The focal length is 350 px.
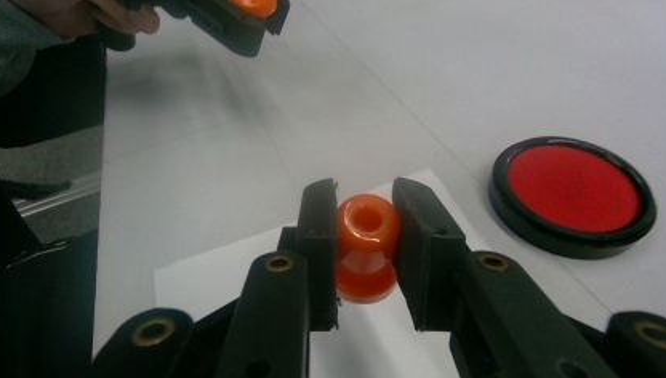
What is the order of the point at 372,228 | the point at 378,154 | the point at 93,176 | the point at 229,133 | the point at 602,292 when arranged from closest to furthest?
1. the point at 372,228
2. the point at 602,292
3. the point at 378,154
4. the point at 229,133
5. the point at 93,176

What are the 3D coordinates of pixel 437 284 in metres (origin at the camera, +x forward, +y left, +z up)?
(0.072, -0.022, -0.020)

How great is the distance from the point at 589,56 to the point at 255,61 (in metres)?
0.260

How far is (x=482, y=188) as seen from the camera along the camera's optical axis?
186 mm

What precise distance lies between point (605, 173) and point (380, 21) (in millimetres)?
232

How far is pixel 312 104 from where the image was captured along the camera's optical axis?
0.248m

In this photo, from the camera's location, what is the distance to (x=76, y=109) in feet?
3.543

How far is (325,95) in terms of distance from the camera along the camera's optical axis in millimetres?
254

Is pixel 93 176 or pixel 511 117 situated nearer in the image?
pixel 511 117

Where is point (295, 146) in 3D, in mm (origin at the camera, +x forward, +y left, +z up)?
(221, 24, 27)

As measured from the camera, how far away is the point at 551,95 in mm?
231

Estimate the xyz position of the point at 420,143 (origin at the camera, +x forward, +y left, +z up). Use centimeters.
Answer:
(21.2, -5.3, 2.8)

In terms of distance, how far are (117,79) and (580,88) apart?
1.170ft

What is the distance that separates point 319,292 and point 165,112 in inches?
9.19

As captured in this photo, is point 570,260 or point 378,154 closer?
point 570,260

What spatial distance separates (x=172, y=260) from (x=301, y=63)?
0.187 meters

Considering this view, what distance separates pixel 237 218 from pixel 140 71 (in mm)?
200

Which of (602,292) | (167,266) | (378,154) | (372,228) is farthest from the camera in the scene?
(378,154)

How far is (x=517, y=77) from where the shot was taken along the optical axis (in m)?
0.247

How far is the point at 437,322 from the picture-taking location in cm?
7.5

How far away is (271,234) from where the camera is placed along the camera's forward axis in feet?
0.584

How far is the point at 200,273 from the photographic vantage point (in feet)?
0.546

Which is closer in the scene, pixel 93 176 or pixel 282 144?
pixel 282 144
